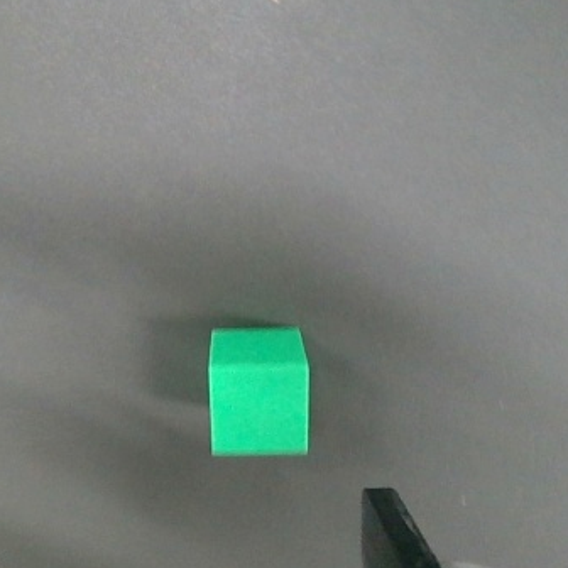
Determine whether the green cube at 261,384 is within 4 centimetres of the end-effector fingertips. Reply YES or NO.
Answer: NO
